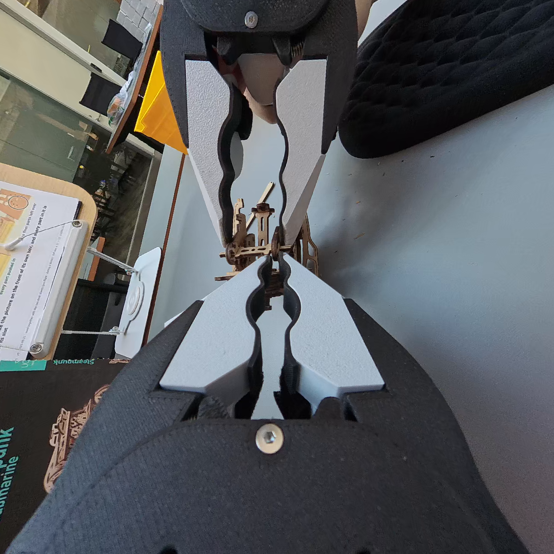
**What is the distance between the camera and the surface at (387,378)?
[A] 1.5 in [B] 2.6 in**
[B] 2.6 in

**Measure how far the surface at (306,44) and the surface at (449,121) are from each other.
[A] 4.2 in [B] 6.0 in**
[A] 4.2 in

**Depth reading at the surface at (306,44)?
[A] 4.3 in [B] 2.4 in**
[A] 4.3 in

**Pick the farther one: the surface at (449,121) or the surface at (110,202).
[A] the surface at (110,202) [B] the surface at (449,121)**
[A] the surface at (110,202)

